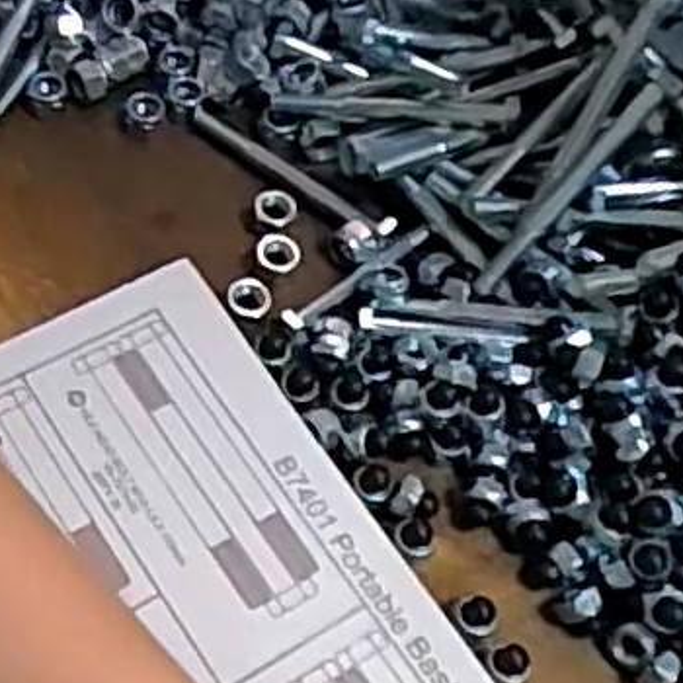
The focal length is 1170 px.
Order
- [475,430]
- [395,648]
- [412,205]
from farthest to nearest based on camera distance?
[412,205] > [475,430] > [395,648]

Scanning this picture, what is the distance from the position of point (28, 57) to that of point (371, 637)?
298 millimetres

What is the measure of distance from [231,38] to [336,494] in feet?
0.726

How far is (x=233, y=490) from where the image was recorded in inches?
16.99

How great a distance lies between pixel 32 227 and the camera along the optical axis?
1.604 ft

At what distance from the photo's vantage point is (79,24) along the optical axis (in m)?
0.531

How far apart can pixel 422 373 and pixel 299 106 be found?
14.5 cm

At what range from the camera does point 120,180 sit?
50.8cm

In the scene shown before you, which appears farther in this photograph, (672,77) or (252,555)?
(672,77)

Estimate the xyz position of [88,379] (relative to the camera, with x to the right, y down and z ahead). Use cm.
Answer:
(-9.6, 1.4, 43.9)

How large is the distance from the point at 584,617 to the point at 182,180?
0.803 ft

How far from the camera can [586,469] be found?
0.460 metres

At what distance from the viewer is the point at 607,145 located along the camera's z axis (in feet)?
1.613

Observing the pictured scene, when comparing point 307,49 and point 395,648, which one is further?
point 307,49

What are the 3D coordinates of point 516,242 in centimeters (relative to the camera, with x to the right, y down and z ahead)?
(6.8, -3.9, 49.8)

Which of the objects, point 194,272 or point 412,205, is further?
point 412,205

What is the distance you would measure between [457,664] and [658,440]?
117 millimetres

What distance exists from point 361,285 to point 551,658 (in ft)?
0.537

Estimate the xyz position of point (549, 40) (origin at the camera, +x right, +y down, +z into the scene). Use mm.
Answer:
(85, -127, 535)

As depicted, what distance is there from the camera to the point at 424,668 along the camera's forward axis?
0.415m

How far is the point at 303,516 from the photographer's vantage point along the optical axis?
43.5cm

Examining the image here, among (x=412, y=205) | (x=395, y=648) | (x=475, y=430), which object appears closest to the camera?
(x=395, y=648)

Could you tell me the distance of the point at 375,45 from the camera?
1.764ft
